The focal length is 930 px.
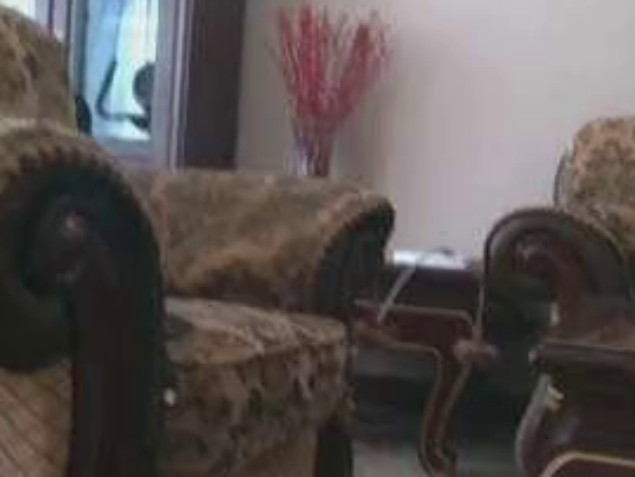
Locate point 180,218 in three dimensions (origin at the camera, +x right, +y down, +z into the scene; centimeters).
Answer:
(-24.5, -3.4, 170.0)

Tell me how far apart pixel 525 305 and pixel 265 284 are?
87.7cm

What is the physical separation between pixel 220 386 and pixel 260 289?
1.583 ft

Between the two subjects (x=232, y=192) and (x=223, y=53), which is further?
(x=223, y=53)

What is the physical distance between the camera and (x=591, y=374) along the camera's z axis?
805 mm

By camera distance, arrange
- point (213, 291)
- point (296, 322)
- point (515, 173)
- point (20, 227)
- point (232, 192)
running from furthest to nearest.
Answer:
1. point (515, 173)
2. point (232, 192)
3. point (213, 291)
4. point (296, 322)
5. point (20, 227)

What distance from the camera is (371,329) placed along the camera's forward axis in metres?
2.21

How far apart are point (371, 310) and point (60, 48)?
2.945ft

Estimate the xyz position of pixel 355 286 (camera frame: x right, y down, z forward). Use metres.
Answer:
(0.068, 0.088, 1.659)

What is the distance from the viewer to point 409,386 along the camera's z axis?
295.4 cm

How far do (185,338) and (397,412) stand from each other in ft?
6.23

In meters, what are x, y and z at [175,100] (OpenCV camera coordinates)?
(-0.428, -0.416, 2.891)

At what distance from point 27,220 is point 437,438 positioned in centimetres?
161.8

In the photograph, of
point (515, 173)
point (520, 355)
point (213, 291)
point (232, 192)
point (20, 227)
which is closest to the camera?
point (20, 227)

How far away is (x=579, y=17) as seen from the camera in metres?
2.90

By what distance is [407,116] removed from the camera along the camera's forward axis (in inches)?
120.78

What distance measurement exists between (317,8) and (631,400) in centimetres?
254.5

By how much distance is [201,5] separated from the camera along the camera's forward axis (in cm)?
295.3

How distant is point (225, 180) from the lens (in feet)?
5.60

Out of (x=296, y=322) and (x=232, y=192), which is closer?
(x=296, y=322)

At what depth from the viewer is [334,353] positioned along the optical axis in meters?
1.39

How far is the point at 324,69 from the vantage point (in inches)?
118.30

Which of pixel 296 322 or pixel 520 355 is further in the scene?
pixel 520 355
